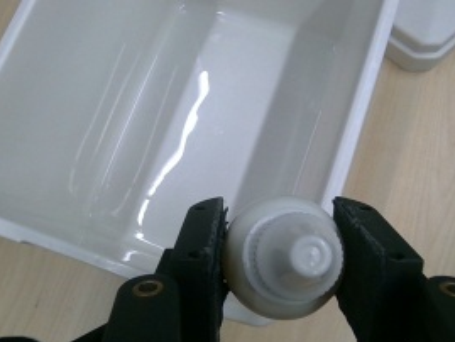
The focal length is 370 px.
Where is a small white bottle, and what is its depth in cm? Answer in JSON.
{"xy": [283, 258], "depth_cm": 7.7}
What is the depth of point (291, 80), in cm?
31.0
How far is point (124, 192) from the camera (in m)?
0.30
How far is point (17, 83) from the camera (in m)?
0.19
